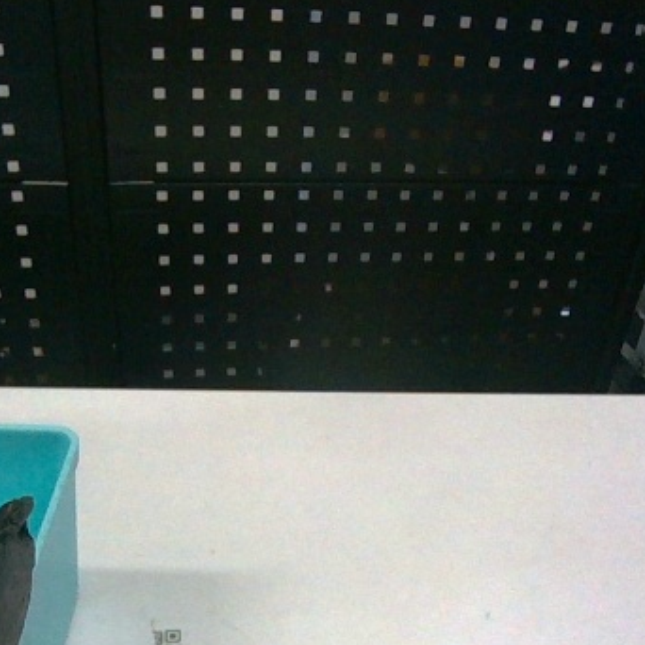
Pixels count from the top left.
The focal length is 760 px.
1. what's the side-to-side gap from the fingers to the small printed marker @ column 168, row 640
Answer in a sentence.
Measured sideways from the fingers, the position of the small printed marker @ column 168, row 640 is 6.9 cm to the left.
2. wrist cam: the small printed marker @ column 168, row 640 above or below the jaws' center line, how far
Answer in a sentence.
Looking through the wrist camera, the vertical separation between the gripper's forward line and the small printed marker @ column 168, row 640 is 24.8 cm down.
3. How far should I advance the hand so its fingertips are level with the small printed marker @ column 168, row 640? Answer in a sentence.
The approach-axis offset between the TCP and the small printed marker @ column 168, row 640 is 18.7 cm.
